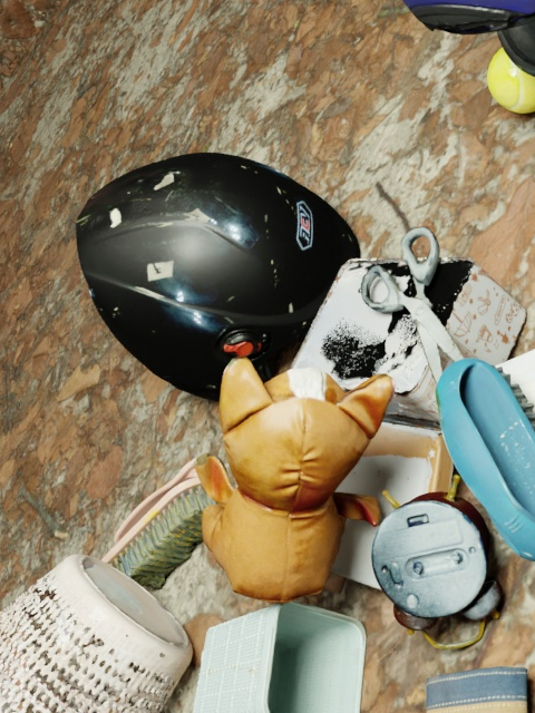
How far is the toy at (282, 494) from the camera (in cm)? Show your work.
Edges: (293, 368), (293, 600)
Actual span across the line of sight: about 17.1 cm
Span in pixels = 600 - 368 = 232 px
Focal length: about 1020 px
Distance = focal length * actual span / span in pixels = 1020 * 17.1 / 232 = 75.2 cm
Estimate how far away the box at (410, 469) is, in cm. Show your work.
Edges: (491, 280), (334, 574)
Actual span across the line of sight: about 27.6 cm
Span in pixels = sqrt((491 - 334)^2 + (574 - 280)^2) = 333 px
Distance = focal length * actual span / span in pixels = 1020 * 27.6 / 333 = 84.5 cm
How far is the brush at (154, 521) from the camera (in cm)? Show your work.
Edges: (195, 462), (102, 561)
Actual span across the line of sight: about 13.7 cm
Span in pixels = sqrt((195 - 102)^2 + (561 - 462)^2) = 136 px
Distance = focal length * actual span / span in pixels = 1020 * 13.7 / 136 = 102.8 cm
